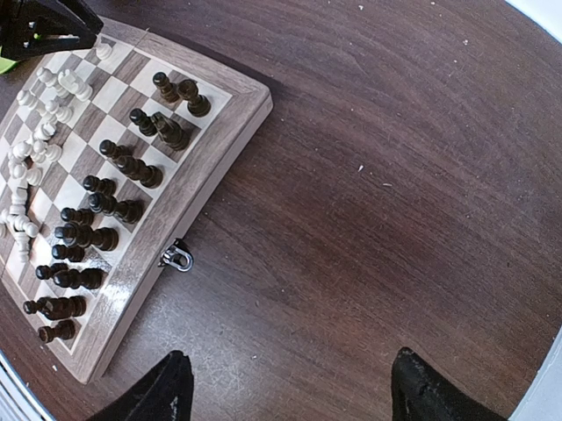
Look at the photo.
(1) With depth held fixed, what translation aligns the gripper with the white pawn near <63, 113>?
Solution: 0.203 meters to the left / 0.082 meters up.
(2) If the end effector wanted to touch the board near <119, 79>, how should it shift along each of its own axes?
Solution: 0.149 meters to the left / 0.104 meters up / 0.184 meters forward.
(3) What's the along-axis gap between the gripper tips and the white pawn near <63, 113>?
Solution: 0.163 meters.
